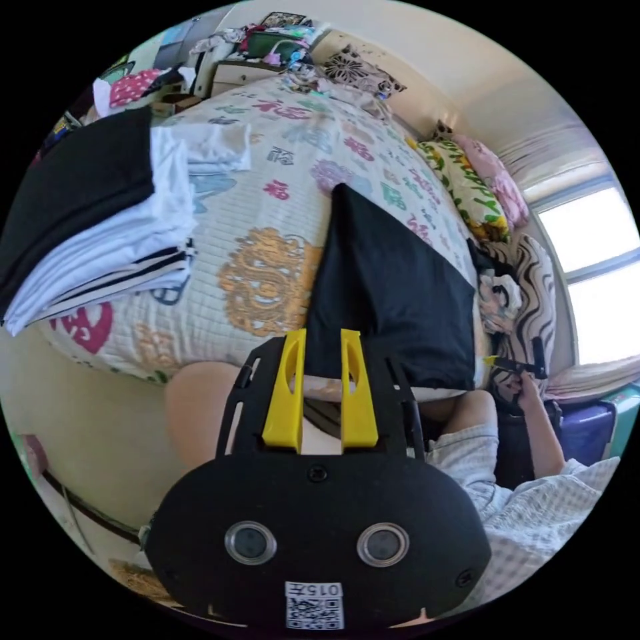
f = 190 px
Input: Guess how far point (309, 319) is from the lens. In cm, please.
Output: 26.9cm
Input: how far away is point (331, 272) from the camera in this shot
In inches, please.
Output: 11.6in
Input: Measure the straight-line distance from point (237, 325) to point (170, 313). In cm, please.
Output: 9.0cm
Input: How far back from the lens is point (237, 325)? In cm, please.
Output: 22.7cm
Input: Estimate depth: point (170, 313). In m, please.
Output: 0.186m
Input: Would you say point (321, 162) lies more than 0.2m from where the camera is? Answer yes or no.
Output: yes
